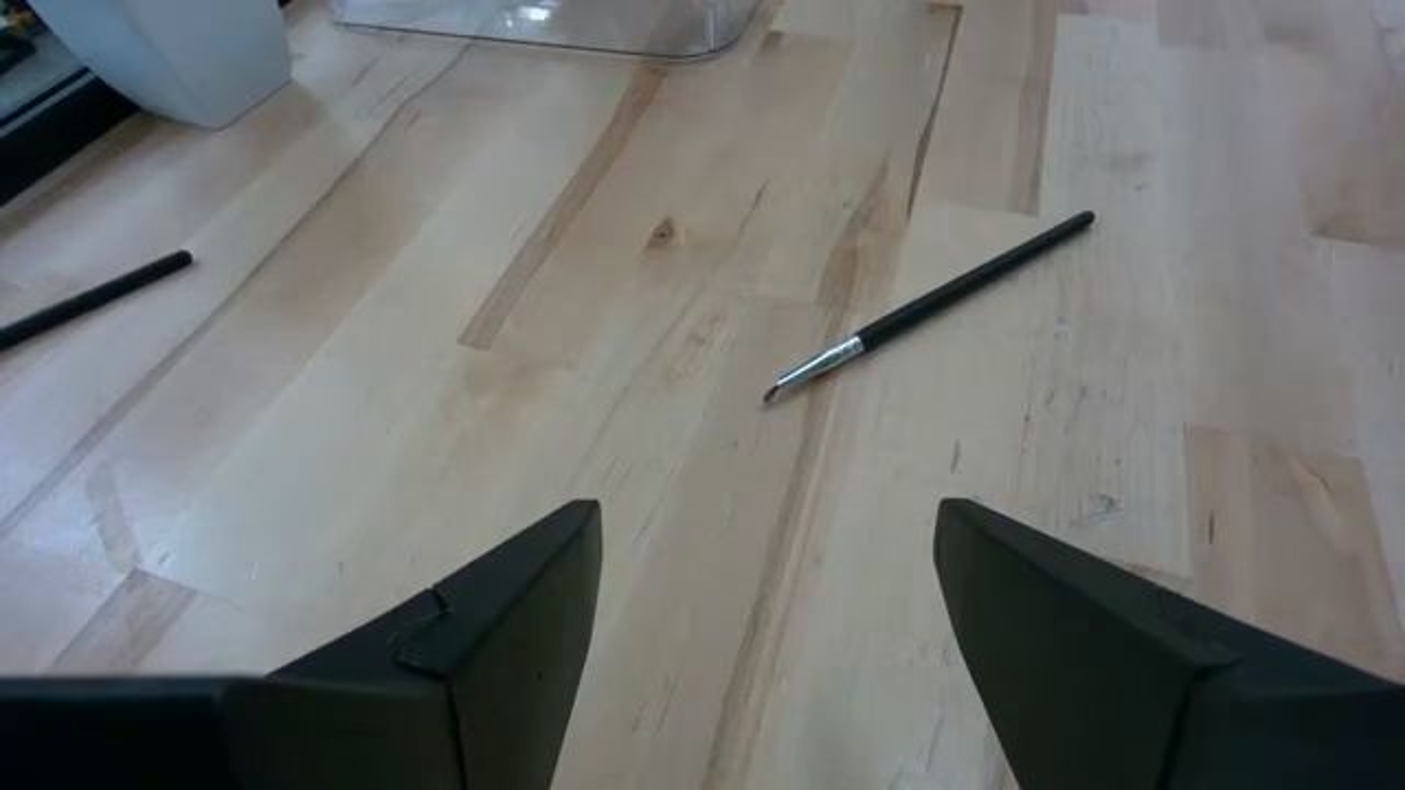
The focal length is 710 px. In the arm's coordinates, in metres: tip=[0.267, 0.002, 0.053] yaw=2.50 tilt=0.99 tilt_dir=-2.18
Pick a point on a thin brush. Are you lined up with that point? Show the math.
Thin brush: pixel (934, 308)
Spot straight below the gripper: (768, 658)
Gap right in the image ≈ 0.056 m
Gap up in the image ≈ 0.104 m
Image right, in the arm's axes = (cos(yaw), sin(yaw)) = (cos(2.50), sin(2.50)) = (-0.801, 0.598)
Image up, in the arm's axes = (-sin(yaw), cos(yaw)) = (-0.598, -0.801)
Move = gap right × image right + gap up × image up = 0.056 × (-0.801, 0.598) + 0.104 × (-0.598, -0.801) = (-0.107, -0.050) m
Target = tip + move = (0.267, 0.002) + (-0.107, -0.050) = (0.160, -0.048) m
Length of the move = √((-0.107)² + (-0.050)²) = 0.118 m
Lined up (within 0.02 m)? 0.118 ≥ 0.02, so no
